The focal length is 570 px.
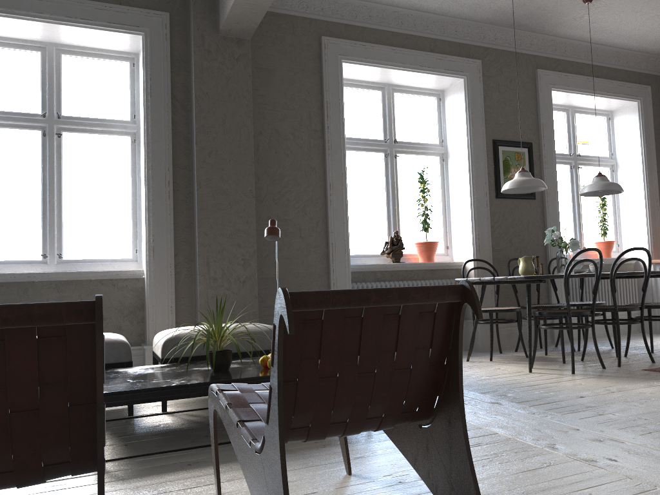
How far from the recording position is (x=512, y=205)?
5971 mm

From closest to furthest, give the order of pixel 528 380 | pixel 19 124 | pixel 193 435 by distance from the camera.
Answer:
pixel 193 435, pixel 528 380, pixel 19 124

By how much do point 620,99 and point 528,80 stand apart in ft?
4.49

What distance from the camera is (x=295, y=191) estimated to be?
4997 millimetres

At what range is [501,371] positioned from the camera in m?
4.39

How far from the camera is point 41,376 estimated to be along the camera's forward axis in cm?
113

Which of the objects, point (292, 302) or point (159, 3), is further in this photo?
point (159, 3)

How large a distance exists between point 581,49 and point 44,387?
6.70m

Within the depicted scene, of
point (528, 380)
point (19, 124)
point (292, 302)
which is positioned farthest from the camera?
point (19, 124)

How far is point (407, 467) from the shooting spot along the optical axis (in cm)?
221

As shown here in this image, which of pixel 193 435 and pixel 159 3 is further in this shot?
pixel 159 3

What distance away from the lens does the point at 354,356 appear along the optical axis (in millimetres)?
1419

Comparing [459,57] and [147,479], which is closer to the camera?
[147,479]

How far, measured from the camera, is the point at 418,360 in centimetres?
150

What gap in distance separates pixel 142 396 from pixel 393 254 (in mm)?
3393

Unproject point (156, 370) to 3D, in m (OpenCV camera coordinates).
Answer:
(-1.08, 0.67, 3.10)

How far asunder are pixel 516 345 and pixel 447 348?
4.28m

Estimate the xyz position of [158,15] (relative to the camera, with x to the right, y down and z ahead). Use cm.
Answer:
(-158, -187, 460)

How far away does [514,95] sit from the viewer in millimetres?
6094

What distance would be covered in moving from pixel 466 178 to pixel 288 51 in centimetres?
215

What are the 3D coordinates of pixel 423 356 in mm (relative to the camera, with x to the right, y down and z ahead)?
(182, 288, 1506)

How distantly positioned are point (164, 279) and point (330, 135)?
1920 millimetres

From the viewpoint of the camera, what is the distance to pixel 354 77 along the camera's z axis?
18.6ft
